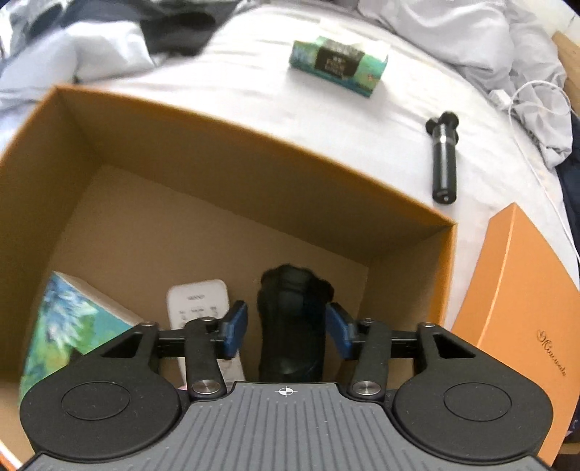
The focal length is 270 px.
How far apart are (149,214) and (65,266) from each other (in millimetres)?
98

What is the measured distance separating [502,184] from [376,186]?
356 millimetres

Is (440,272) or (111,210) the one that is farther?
(111,210)

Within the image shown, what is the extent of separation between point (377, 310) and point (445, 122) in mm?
290

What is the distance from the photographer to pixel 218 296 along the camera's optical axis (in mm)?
181

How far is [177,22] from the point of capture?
12.22 inches

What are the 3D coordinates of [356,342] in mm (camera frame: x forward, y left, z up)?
(88, -24, -34)

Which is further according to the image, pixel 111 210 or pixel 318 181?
pixel 111 210

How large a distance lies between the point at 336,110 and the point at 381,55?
0.419 feet

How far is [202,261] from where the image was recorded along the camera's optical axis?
203 mm

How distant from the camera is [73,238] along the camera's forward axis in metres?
0.19

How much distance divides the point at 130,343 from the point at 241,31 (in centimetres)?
50.3

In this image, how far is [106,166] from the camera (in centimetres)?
21.4

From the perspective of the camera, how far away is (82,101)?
12.7 centimetres

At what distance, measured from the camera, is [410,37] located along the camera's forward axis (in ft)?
1.51

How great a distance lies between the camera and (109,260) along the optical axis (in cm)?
19.3

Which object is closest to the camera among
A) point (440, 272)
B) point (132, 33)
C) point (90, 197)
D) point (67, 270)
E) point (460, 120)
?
point (440, 272)

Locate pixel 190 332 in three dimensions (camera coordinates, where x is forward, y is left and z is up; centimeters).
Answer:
(8.7, 3.3, -3.1)

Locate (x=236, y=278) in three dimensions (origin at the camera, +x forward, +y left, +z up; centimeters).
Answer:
(20.3, 3.8, -2.6)

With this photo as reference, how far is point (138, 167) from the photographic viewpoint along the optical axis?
20.0 centimetres

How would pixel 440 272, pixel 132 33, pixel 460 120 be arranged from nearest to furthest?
pixel 440 272
pixel 132 33
pixel 460 120

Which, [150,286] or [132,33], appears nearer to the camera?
[150,286]

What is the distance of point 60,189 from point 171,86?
20.5cm
